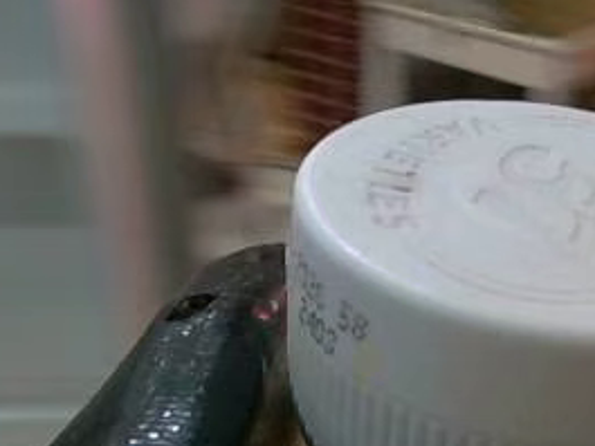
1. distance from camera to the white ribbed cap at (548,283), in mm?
58 millimeters.
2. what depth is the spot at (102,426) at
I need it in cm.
6.5 centimeters.
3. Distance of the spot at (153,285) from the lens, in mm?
804 millimeters.
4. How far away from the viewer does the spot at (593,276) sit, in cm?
5.8 centimeters.
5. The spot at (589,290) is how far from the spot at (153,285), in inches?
30.0 inches.
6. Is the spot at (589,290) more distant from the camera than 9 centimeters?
No.
